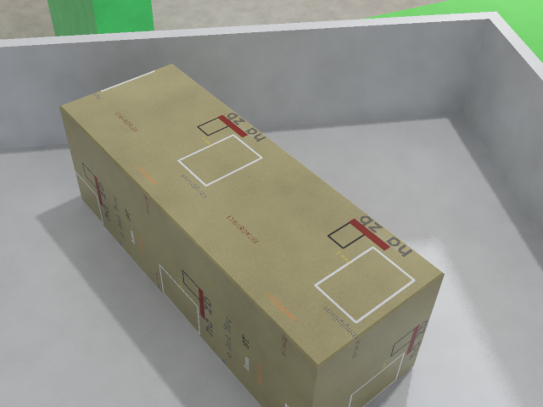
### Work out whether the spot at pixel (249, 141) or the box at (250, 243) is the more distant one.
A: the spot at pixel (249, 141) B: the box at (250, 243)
A

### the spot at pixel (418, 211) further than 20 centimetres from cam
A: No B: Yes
B

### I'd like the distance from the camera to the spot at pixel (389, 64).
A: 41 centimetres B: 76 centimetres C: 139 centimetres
A

